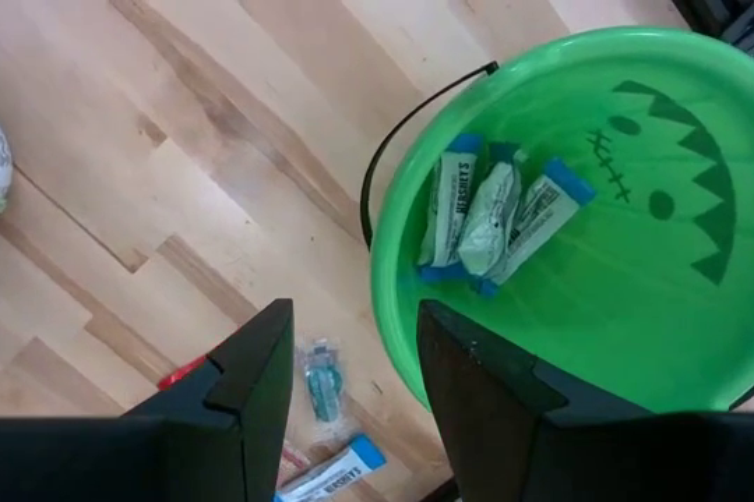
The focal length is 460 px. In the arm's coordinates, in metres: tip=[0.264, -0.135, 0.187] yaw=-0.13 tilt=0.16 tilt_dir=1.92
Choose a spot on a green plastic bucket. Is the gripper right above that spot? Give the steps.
Green plastic bucket: at (636, 304)
Spot straight below the gripper: (365, 262)
Error right in the image ≈ 0.140 m
Error up in the image ≈ -0.035 m
Image right, in the arm's axes = (cos(yaw), sin(yaw)) = (cos(-0.13), sin(-0.13)) = (0.992, -0.130)
Image up, in the arm's axes = (-sin(yaw), cos(yaw)) = (0.130, 0.992)
Move = error right × image right + error up × image up = 0.140 × (0.992, -0.130) + (-0.035) × (0.130, 0.992) = (0.134, -0.053) m
New position = tip + move = (0.264, -0.135) + (0.134, -0.053) = (0.398, -0.188) m
Length of the move = √(0.134² + (-0.053)²) = 0.144 m
Lined up (within 0.02 m)? 0.144 ≥ 0.02, so no
